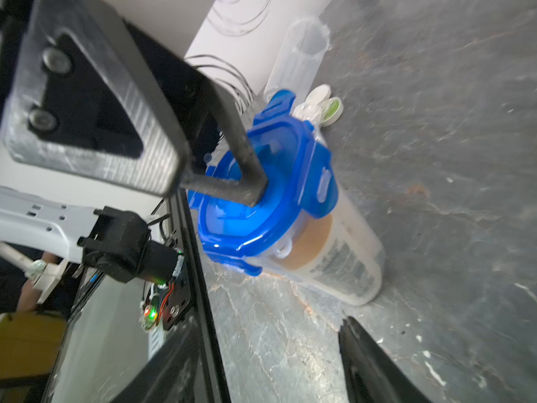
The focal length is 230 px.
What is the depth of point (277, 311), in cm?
24.5
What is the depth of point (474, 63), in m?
0.23
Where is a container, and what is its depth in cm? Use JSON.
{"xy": [305, 44], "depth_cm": 41.2}
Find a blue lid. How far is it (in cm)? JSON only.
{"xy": [238, 230], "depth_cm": 11.1}
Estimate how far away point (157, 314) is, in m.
0.37
